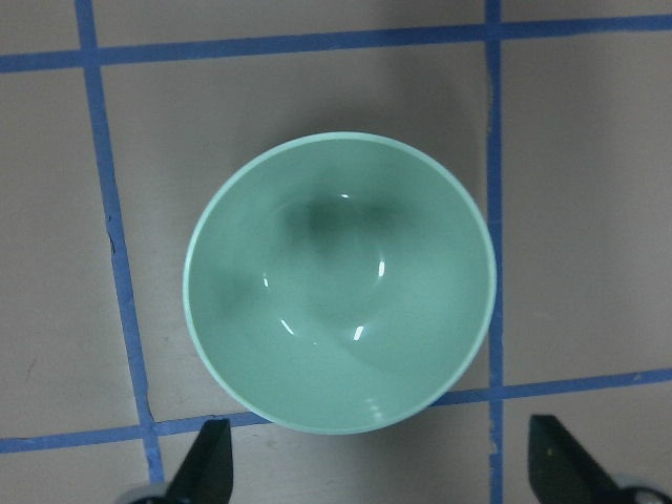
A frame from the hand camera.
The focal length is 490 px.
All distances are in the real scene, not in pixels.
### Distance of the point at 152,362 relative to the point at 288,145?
Around 18.5 cm.

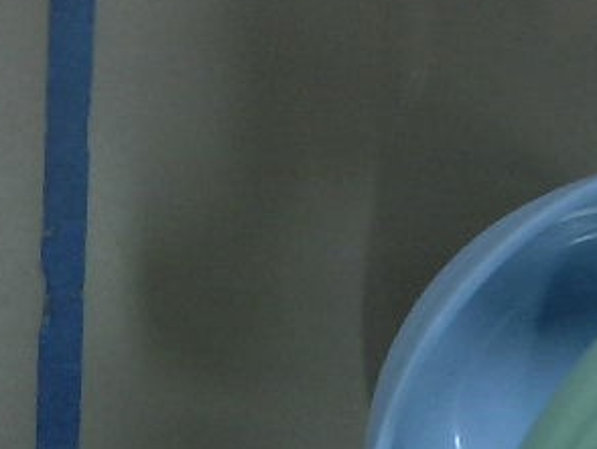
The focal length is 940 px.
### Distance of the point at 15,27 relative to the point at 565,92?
Around 13.3 cm.

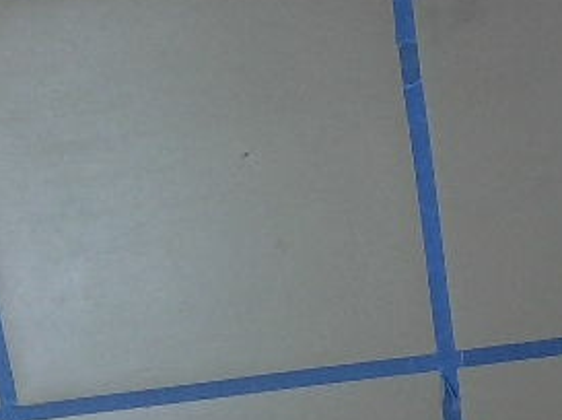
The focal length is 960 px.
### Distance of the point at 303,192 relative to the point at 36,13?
Around 17.0 cm.

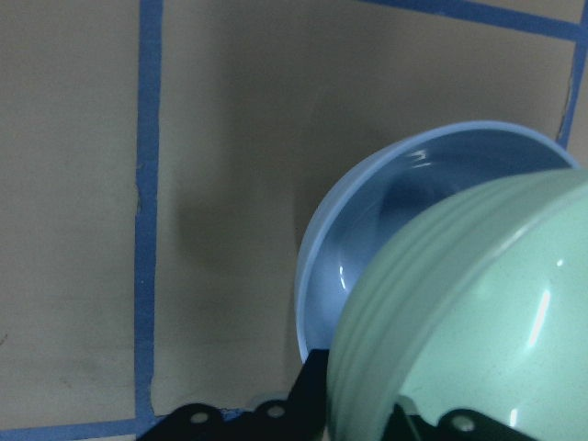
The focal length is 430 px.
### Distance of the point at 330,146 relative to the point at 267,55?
Around 5.5 cm.

